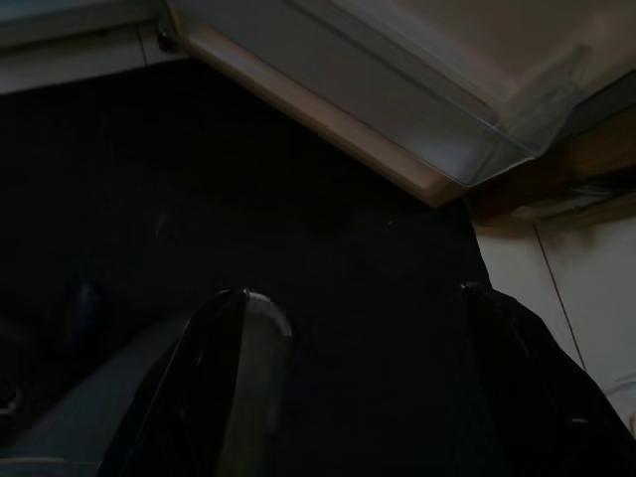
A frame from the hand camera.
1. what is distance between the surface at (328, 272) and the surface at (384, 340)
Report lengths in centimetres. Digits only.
13.1
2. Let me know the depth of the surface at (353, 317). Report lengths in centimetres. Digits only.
59.9
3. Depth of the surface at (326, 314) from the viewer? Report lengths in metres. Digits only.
0.593
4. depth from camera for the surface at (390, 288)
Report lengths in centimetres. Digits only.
61.3
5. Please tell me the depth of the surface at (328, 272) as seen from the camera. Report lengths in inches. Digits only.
23.7
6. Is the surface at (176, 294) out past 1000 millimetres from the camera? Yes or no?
No.
